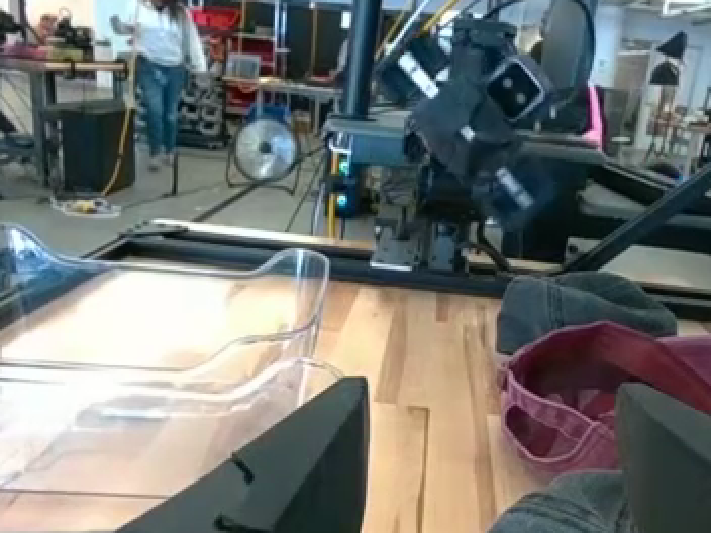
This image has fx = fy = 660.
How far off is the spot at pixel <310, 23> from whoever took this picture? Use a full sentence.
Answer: The spot at pixel <310, 23> appears at a camera distance of 12.8 ft.
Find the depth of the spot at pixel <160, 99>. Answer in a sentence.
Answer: The distance from the camera to the spot at pixel <160, 99> comes out to 12.8 ft.
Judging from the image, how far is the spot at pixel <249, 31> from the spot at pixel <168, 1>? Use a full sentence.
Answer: The direct distance between the spot at pixel <249, 31> and the spot at pixel <168, 1> works out to 1.5 ft.
